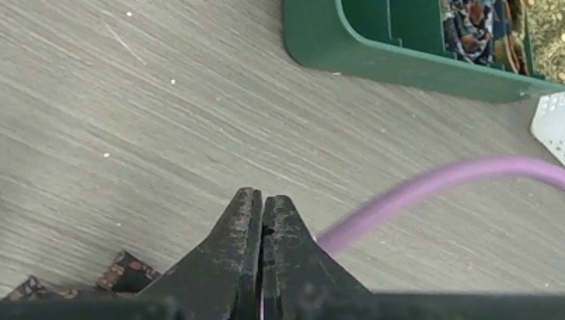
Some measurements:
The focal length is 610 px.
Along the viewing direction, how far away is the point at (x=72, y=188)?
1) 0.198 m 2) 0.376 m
2)
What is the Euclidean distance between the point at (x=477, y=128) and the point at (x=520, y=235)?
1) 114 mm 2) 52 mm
1)
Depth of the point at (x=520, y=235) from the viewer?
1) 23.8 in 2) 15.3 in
1)
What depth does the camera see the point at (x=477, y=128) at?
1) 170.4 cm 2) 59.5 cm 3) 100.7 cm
2)
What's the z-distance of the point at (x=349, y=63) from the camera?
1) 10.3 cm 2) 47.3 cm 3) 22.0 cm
2)
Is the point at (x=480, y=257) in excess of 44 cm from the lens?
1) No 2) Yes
2)
